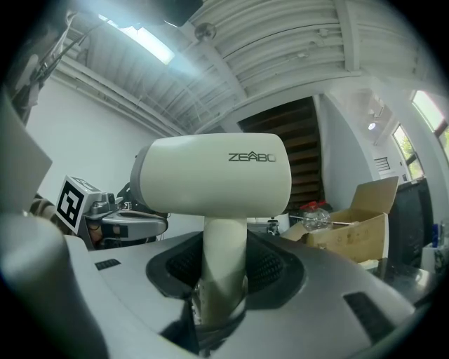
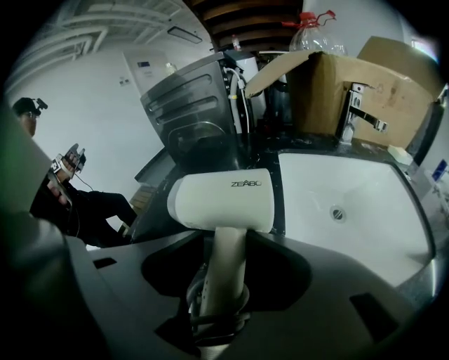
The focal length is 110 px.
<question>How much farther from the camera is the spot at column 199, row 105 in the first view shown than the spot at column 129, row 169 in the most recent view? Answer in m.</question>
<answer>0.29 metres</answer>
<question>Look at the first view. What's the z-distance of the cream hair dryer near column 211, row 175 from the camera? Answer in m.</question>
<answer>0.07 metres</answer>
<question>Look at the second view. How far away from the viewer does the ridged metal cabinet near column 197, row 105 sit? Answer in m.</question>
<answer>0.42 metres</answer>
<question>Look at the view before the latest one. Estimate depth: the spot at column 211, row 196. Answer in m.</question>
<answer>0.08 metres</answer>
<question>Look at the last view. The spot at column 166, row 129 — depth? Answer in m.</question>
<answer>0.56 metres</answer>
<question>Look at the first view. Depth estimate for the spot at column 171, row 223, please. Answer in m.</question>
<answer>1.89 metres</answer>
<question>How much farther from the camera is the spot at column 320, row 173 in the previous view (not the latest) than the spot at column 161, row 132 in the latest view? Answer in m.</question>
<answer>1.08 metres</answer>
